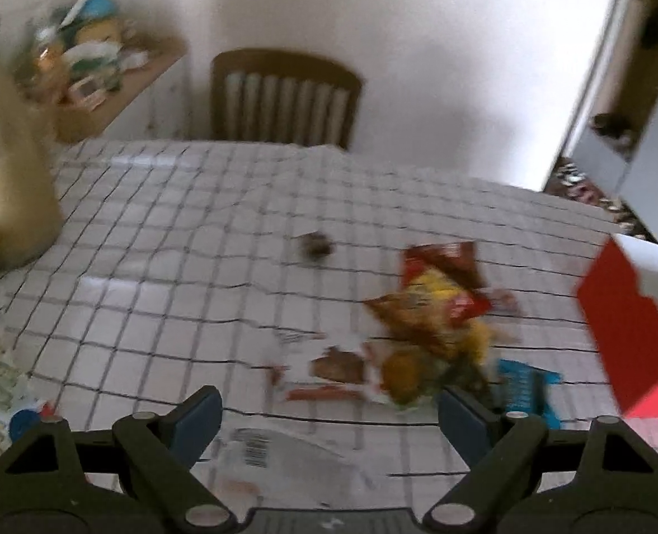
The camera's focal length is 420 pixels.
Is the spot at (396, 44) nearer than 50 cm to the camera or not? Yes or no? No
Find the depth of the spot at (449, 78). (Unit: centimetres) 117
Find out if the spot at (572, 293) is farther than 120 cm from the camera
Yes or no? No
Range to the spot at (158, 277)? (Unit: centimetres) 42
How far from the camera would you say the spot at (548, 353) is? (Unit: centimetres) 42
